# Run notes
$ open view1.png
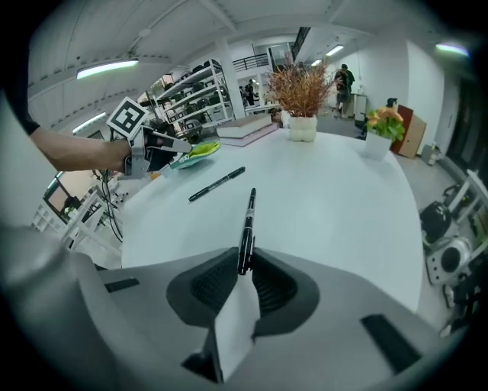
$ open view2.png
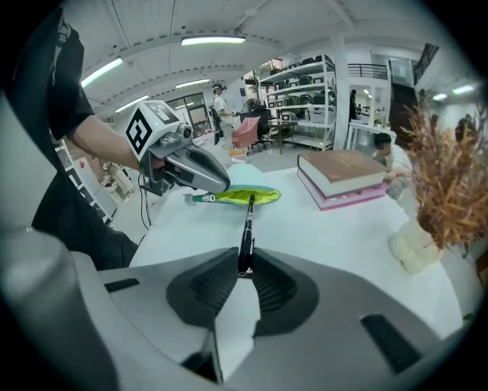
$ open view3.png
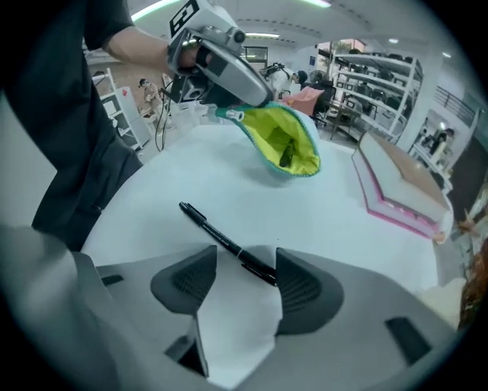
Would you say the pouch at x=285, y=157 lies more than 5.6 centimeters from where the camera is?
yes
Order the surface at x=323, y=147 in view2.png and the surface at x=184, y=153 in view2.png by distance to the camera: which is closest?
Going with the surface at x=184, y=153 in view2.png.
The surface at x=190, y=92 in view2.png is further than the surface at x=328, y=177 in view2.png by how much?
Just about 352.5 centimeters.
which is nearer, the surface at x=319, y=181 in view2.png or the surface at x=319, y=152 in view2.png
The surface at x=319, y=181 in view2.png, it seems.
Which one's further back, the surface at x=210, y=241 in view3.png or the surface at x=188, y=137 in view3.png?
I think the surface at x=188, y=137 in view3.png.
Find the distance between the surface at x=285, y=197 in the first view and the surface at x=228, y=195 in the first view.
The distance is about 10.6 centimeters.
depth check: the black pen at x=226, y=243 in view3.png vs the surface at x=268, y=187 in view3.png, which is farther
The surface at x=268, y=187 in view3.png is the more distant one.
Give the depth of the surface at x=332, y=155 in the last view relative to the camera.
21.7 centimeters from the camera.
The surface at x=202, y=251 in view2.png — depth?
21.0 centimeters or so.
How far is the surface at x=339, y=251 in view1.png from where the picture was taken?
Depth: 10.8 centimeters.
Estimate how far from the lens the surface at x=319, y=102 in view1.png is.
Approximately 24.3 centimeters.
